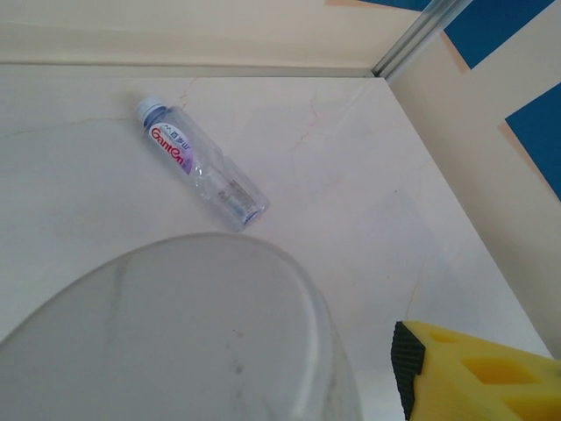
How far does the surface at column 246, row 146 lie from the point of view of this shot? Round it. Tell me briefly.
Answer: Depth: 47 centimeters.
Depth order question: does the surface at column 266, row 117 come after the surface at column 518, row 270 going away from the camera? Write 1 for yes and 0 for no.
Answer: 0
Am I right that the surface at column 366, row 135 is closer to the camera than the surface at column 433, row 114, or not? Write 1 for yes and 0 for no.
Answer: 1
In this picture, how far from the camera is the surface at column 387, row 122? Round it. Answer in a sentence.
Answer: Its depth is about 65 centimeters.
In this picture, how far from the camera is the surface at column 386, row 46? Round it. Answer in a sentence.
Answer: I'd estimate 69 centimeters.
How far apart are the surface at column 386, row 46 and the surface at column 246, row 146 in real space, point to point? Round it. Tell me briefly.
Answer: About 42 centimeters, straight-line.
